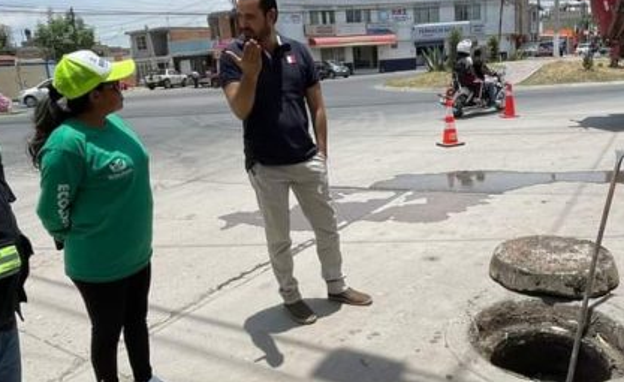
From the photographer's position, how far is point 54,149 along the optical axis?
2333 mm

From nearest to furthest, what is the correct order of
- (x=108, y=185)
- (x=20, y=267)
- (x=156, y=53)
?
(x=20, y=267) → (x=108, y=185) → (x=156, y=53)

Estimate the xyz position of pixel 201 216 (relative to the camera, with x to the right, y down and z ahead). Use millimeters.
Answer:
(-1094, 253, 6147)

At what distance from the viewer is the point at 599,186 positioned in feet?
19.6

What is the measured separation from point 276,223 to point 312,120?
0.65 m

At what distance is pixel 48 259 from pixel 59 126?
300 centimetres

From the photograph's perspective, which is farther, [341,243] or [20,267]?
[341,243]

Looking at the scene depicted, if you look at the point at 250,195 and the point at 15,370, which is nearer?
the point at 15,370

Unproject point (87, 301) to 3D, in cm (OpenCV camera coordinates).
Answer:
(-90, 45, 253)

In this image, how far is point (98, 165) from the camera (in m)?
2.39

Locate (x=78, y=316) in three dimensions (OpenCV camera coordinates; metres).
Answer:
(-1.46, 0.79, 3.96)

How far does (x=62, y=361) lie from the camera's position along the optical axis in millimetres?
3392

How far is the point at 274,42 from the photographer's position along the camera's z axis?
3375mm

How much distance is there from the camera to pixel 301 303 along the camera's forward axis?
360 cm

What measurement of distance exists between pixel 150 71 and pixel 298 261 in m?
59.1

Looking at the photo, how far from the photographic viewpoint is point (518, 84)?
67.2 ft

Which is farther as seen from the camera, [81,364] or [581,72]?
[581,72]

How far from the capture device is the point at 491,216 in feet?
17.3

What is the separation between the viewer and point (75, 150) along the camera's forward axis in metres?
2.34

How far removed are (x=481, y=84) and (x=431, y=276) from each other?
30.3 feet

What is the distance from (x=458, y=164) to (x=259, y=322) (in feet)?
15.6

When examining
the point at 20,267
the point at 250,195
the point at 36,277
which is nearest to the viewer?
the point at 20,267

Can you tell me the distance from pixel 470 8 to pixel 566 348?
55.3 meters
